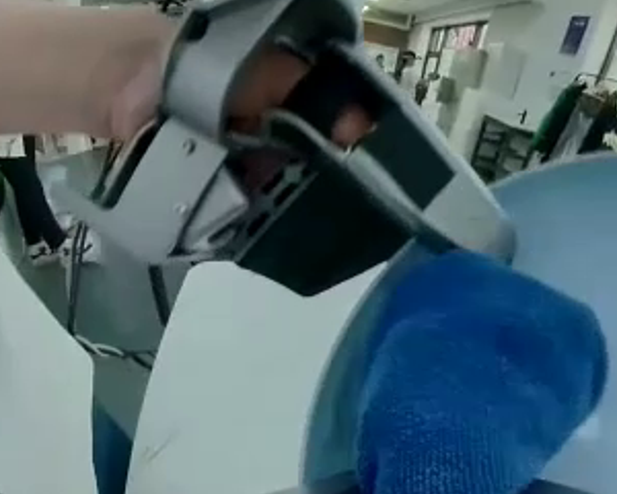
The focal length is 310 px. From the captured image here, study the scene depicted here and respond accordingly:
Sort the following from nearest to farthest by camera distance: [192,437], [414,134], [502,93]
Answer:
[414,134] → [192,437] → [502,93]

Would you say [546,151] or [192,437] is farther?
[546,151]

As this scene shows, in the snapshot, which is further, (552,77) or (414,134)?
(552,77)

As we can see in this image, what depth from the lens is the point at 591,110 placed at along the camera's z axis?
2013mm

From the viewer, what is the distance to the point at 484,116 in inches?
136.79

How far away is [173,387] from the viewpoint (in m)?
0.296

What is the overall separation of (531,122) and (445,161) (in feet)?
13.184

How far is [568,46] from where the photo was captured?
2.345m

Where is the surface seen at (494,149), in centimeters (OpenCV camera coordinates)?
(223.5, -135.3, 347.0)

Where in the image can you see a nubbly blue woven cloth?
(459, 410)

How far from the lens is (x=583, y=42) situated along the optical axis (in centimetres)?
214.6

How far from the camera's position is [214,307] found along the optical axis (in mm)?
380

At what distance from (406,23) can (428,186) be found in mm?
7729

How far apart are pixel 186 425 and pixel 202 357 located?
0.075 m

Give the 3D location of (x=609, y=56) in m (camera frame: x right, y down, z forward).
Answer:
(2.711, -2.164, 2.012)

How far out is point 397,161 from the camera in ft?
0.345

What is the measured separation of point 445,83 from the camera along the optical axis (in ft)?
13.982
